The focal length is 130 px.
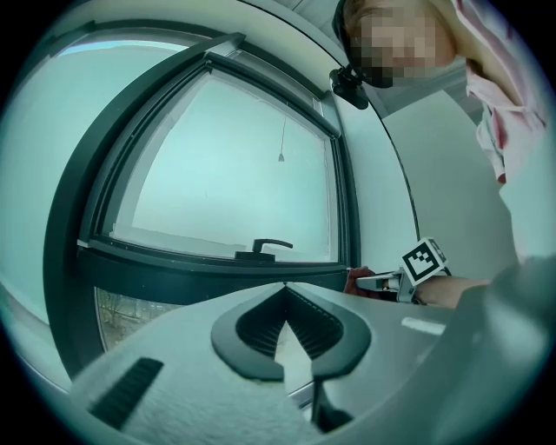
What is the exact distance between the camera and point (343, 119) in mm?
759

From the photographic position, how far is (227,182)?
0.378 meters

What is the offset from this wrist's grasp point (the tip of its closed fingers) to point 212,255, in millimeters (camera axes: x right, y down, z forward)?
(-179, 35, 193)

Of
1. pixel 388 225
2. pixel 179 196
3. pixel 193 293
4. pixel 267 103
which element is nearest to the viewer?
pixel 193 293

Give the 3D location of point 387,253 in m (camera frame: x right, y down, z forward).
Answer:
(0.453, 0.137, 0.457)

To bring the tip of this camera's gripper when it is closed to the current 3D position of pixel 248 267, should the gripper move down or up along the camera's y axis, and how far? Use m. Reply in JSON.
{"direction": "down", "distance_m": 0.060}

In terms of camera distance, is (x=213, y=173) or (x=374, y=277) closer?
(x=374, y=277)

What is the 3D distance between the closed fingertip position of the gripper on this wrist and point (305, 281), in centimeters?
32.6

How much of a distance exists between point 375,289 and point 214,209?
447mm

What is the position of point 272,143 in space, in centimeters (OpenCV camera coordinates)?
(-3.5, -32.6, 50.8)

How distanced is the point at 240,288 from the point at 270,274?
8.5 cm

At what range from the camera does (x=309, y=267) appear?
41.7cm

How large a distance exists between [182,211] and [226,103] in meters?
0.474

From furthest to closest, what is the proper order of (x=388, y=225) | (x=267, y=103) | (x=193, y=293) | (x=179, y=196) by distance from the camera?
(x=267, y=103) > (x=388, y=225) > (x=179, y=196) > (x=193, y=293)

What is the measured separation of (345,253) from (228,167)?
1.879ft

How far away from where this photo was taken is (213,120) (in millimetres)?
374

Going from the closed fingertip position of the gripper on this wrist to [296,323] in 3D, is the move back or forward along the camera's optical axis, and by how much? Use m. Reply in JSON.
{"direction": "back", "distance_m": 0.019}

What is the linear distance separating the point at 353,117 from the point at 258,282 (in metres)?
1.097

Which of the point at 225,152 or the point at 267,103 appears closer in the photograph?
the point at 225,152

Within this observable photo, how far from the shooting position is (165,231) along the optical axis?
26.5 cm

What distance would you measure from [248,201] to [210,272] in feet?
0.787

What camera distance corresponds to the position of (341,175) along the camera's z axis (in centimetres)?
63.7

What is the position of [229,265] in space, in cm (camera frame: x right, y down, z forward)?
(-11.7, 10.3, 28.4)

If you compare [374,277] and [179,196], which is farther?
[179,196]

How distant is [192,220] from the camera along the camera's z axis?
1.011ft

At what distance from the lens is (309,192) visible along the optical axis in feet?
1.921

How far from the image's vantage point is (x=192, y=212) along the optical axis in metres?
0.311
